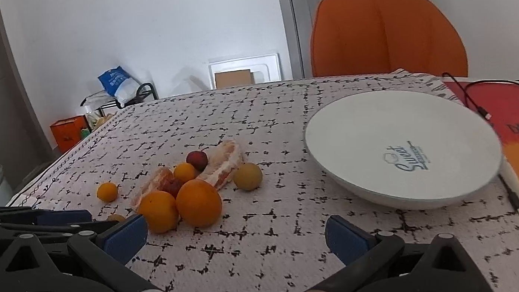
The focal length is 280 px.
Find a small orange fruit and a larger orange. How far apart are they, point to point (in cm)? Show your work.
Small orange fruit: pixel (157, 207), depth: about 23.7 cm
Larger orange: pixel (199, 200), depth: about 23.0 cm
Offset in the image plane: about 4.0 cm
Depth offset = 23.7 - 23.0 = 0.7 cm
Distance = sqrt(offset in the image plane^2 + depth offset^2) = sqrt(4.0^2 + 0.7^2) = 4.1 cm
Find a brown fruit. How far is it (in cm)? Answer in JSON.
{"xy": [196, 158], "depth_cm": 31.5}
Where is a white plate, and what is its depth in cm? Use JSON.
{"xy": [402, 150], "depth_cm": 26.2}
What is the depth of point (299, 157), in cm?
30.4
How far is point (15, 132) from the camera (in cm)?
210.0
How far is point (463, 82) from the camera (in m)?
0.388
